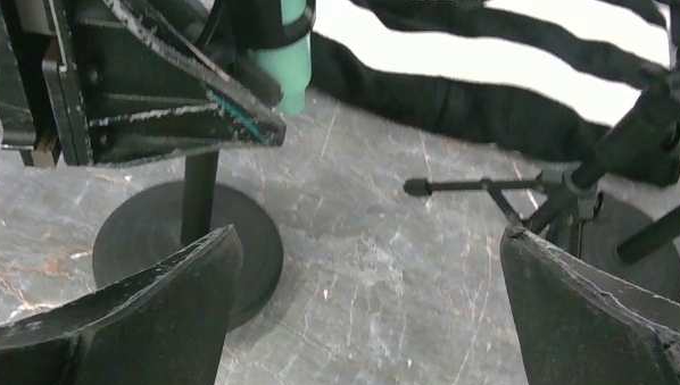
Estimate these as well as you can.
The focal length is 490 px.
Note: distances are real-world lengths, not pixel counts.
Pixel (480, 22) and pixel (167, 218): distance? Answer: 32.2 centimeters.
Could you figure out which of pixel (167, 218) and pixel (513, 39) is farther away? Answer: Pixel (513, 39).
How far into the scene is pixel (72, 209), counting from the camera? Answer: 35.6 centimeters.
I need to know: is pixel (379, 85) nearer the camera than pixel (135, 117) is? Answer: No.
how far is pixel (510, 164) from pixel (379, 85) in real life Answer: 13.0 centimeters.
How far is pixel (510, 164) from where the picture was taken? Answer: 41.1 centimeters.
